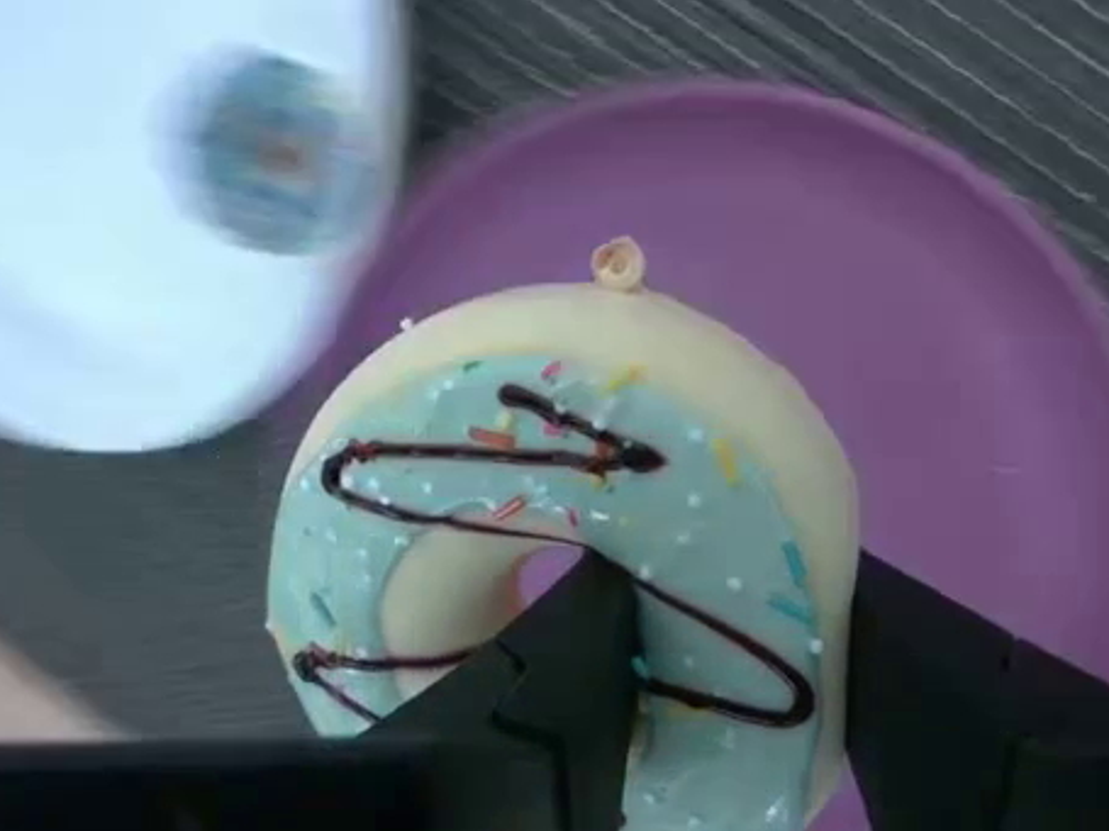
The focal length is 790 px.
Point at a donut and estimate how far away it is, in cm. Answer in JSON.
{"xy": [564, 415], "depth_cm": 8.4}
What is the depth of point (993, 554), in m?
0.180
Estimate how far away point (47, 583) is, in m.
0.259
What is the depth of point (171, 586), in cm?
24.7
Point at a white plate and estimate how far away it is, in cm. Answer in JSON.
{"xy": [88, 322], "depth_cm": 22.0}
